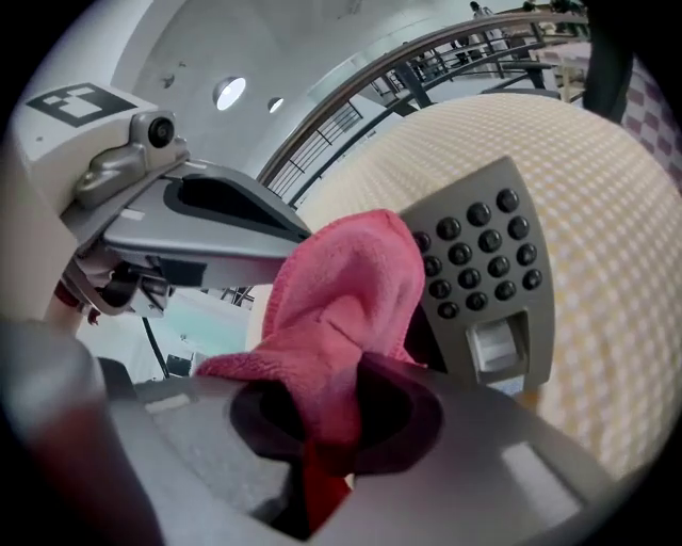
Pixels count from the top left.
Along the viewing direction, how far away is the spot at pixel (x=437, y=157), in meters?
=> 0.247 m
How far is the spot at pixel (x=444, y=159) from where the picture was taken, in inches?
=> 9.1 in
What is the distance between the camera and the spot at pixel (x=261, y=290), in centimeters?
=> 59.4 cm
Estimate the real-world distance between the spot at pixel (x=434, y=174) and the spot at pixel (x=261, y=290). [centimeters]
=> 64.7 cm
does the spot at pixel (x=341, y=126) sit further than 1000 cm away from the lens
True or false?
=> false
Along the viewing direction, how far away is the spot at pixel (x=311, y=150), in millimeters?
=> 5598 mm
